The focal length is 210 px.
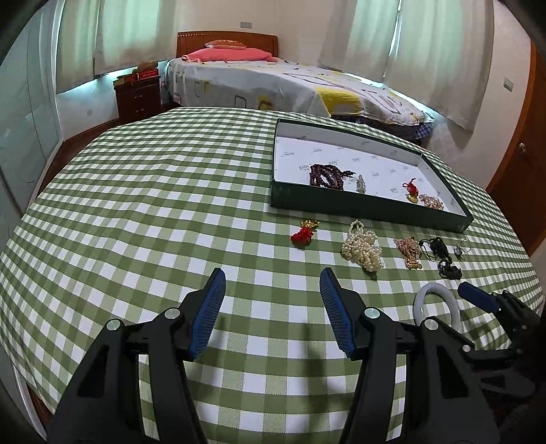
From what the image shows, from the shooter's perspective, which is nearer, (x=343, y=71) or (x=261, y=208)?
(x=261, y=208)

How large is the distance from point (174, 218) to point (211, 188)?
0.202 feet

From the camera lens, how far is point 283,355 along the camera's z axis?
0.125 m

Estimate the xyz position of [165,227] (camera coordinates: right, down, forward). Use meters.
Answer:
(-0.110, 0.007, 0.194)

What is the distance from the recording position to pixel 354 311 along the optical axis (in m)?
0.077

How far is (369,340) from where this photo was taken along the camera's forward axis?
0.208 feet

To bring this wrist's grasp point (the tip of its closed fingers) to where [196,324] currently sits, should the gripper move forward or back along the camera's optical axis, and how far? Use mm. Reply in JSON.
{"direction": "back", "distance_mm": 58}

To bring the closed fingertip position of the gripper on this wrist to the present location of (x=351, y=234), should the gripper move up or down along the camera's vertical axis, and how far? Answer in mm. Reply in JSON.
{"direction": "up", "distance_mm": 20}

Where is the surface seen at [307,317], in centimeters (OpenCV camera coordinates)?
(2.7, 7.4, 14.9)

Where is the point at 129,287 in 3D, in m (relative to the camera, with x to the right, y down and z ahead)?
(-0.122, 0.057, 0.142)

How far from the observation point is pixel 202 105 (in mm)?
1117

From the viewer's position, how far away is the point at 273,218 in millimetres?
219

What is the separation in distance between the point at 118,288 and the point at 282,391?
15.3cm

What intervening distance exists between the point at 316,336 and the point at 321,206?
137 millimetres

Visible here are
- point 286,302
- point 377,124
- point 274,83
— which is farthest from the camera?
point 377,124

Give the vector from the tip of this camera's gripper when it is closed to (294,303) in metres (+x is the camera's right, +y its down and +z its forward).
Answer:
(0.017, 0.030, 0.026)

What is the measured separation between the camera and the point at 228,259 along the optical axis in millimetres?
179

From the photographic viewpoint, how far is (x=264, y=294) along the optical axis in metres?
0.159

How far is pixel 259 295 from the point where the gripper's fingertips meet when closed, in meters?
0.038

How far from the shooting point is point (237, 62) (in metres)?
1.411

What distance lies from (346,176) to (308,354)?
251 millimetres

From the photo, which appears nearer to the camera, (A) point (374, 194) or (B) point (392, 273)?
(B) point (392, 273)

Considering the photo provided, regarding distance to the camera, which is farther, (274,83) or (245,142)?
(274,83)

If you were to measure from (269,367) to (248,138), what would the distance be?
0.344m

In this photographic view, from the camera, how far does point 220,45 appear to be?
5.032 ft

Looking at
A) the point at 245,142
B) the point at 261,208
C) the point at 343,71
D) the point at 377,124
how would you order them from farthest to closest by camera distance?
the point at 343,71 → the point at 377,124 → the point at 245,142 → the point at 261,208

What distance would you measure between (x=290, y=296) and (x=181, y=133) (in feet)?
1.179
